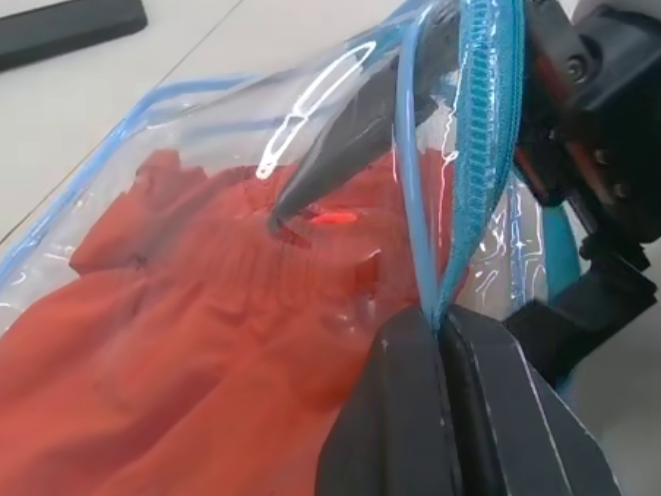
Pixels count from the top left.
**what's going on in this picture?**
a black gripper holds the blue edge of a clear plastic bag while another dark robot arm reaches inside, where there's some reddish-orange fabric.

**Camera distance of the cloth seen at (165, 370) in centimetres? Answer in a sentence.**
The distance from the camera to the cloth seen at (165, 370) comes out to 16cm.

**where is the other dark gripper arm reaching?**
into the clear bag

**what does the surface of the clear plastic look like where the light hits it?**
it's shiny, with bright white streaks of glare.

